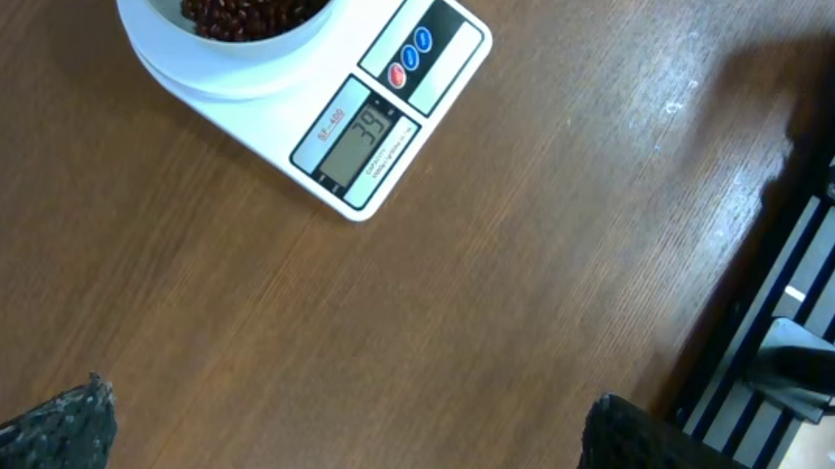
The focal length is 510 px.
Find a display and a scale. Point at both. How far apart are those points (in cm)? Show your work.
Display: pixel (368, 128), depth ≈ 31.6 cm
Scale: pixel (334, 106), depth ≈ 31.3 cm
Difference in the image plane ≈ 2.5 cm
Depth difference = 31.6 − 31.3 = 0.3 cm
Distance = √(difference in the image plane² + depth difference²) = √(2.5² + 0.3²) = 2.5 cm
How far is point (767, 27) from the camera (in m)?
0.343
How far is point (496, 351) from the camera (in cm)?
32.3
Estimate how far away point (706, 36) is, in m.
0.342
